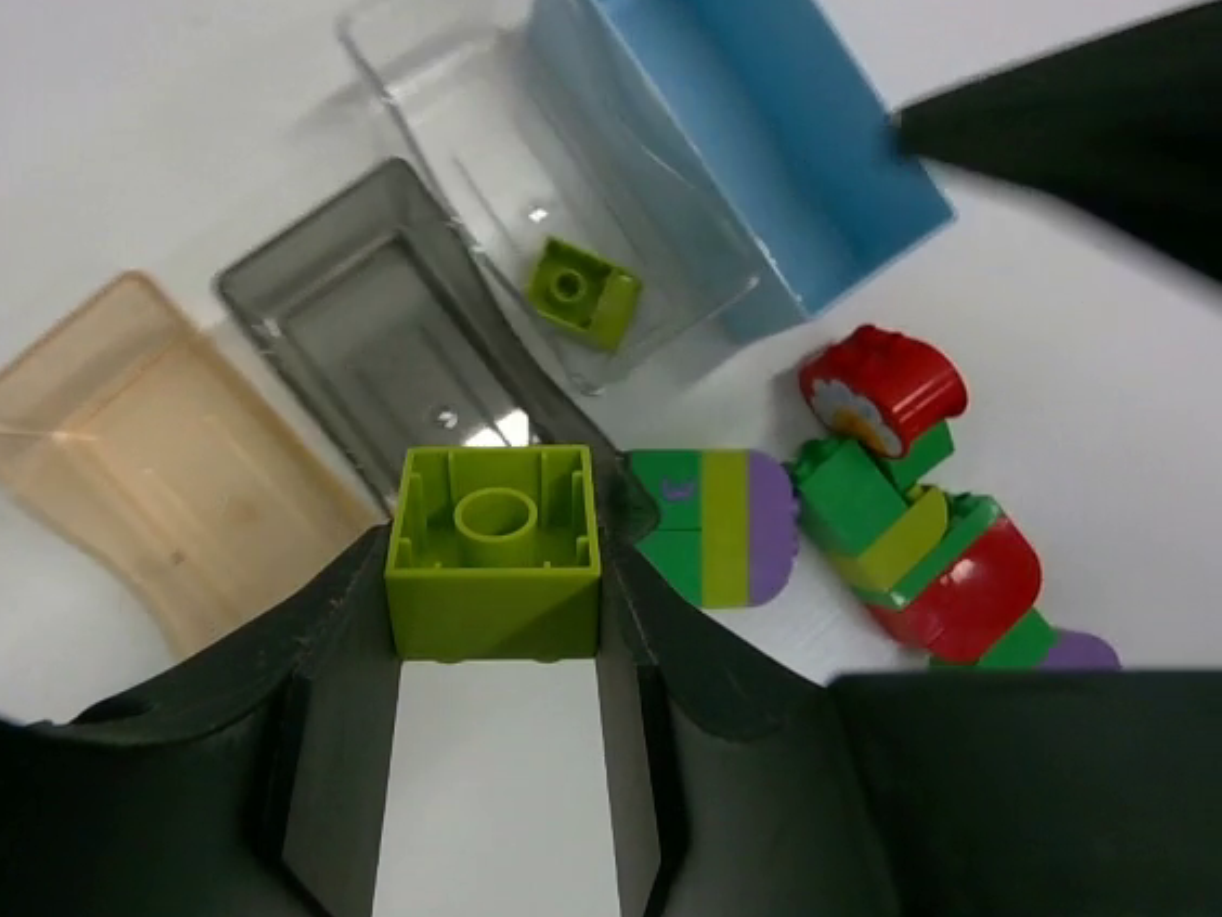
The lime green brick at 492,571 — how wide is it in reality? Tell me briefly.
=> Close to 3.2 cm.
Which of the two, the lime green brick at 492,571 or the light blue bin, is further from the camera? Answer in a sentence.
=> That would be the light blue bin.
